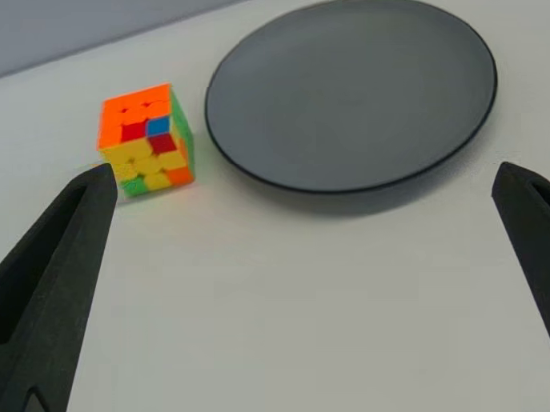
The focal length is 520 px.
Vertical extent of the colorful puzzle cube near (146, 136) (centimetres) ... 5.6
